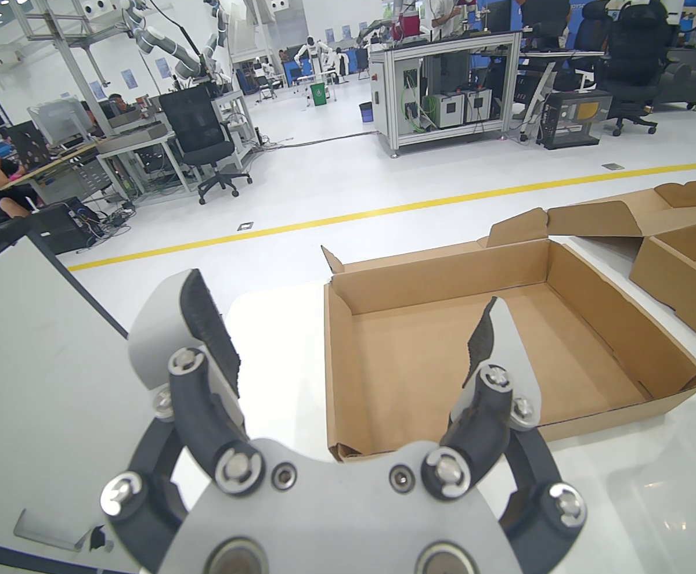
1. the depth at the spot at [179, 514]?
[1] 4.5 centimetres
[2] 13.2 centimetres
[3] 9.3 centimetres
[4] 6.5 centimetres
[4] 6.5 centimetres
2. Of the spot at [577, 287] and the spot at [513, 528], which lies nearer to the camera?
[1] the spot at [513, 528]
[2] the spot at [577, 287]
[1] the spot at [513, 528]
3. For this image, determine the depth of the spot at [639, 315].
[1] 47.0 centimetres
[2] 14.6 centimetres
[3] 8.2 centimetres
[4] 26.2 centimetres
[4] 26.2 centimetres
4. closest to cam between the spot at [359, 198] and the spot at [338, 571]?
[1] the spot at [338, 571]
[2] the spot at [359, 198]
[1] the spot at [338, 571]
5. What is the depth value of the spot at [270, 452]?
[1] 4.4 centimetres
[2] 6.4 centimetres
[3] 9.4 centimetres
[2] 6.4 centimetres
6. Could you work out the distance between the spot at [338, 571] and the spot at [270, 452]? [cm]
2.7 centimetres
